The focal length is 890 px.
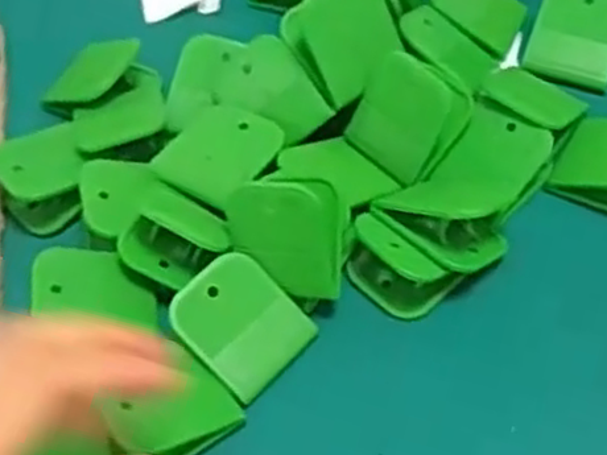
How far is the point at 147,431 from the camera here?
356 mm

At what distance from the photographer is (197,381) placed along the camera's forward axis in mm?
378

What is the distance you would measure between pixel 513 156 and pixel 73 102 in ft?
0.765

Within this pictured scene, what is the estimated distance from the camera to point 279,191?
383 mm

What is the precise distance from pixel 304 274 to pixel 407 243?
0.159 ft

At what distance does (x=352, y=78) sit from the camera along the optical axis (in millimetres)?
442

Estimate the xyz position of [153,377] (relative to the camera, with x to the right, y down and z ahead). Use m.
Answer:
(-0.048, 0.048, 0.286)

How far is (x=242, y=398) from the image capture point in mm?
383

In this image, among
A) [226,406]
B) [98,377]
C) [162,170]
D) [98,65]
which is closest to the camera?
[98,377]

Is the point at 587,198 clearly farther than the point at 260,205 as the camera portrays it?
Yes

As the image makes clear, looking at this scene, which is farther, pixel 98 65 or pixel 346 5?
pixel 98 65

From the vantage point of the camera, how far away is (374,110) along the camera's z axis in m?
0.441

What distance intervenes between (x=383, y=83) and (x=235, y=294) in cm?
12.9

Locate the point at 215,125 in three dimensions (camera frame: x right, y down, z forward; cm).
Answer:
(-4.3, -5.0, 44.1)

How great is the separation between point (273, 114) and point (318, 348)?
12.2 cm

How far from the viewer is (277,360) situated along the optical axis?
0.392 metres

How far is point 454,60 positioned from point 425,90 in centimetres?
6.5

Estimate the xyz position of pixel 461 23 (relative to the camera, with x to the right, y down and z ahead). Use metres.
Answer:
(0.087, -0.112, 0.488)

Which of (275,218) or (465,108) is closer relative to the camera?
(275,218)

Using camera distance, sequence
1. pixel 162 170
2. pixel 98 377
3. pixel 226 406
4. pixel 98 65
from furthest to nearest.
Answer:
pixel 98 65, pixel 162 170, pixel 226 406, pixel 98 377

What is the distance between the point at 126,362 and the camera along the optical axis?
277mm

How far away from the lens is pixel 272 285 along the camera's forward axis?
395mm

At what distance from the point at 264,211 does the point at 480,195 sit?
0.356 ft
